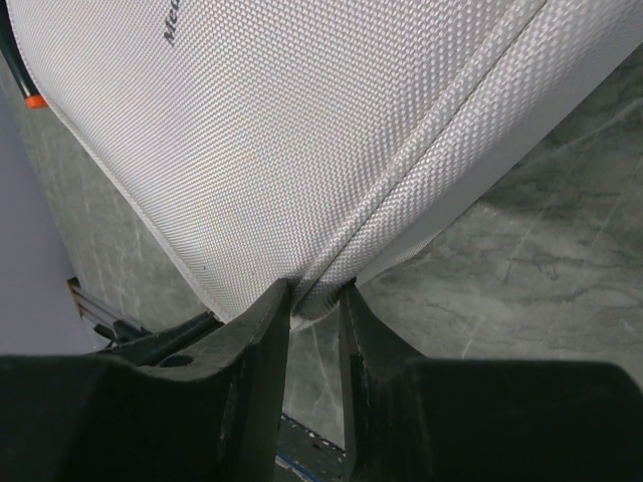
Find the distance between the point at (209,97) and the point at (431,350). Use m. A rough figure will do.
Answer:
0.18
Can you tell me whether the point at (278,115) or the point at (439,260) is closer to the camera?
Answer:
point at (278,115)
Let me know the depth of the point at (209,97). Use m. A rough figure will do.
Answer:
0.13
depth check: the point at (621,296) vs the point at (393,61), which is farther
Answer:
point at (621,296)
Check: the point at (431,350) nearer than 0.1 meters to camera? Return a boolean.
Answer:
False
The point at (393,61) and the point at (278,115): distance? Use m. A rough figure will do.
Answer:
0.04
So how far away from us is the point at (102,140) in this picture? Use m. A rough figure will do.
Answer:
0.18
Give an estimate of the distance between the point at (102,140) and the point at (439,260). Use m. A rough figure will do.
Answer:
0.17
